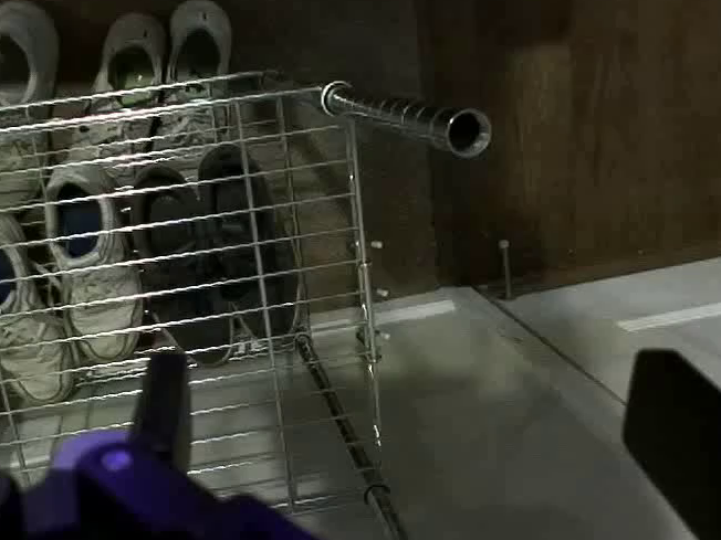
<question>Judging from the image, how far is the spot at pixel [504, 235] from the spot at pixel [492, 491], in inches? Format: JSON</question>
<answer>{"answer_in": 25.0}</answer>
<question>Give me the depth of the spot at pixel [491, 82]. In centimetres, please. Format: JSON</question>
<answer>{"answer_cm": 130.1}</answer>
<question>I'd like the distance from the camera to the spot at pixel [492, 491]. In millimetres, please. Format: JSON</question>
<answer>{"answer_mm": 810}</answer>
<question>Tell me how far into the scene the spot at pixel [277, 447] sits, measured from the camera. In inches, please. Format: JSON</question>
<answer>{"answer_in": 36.9}</answer>
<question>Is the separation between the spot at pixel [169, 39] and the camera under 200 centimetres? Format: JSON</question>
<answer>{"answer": true}</answer>
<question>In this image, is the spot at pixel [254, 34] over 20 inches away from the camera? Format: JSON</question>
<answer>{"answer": true}</answer>
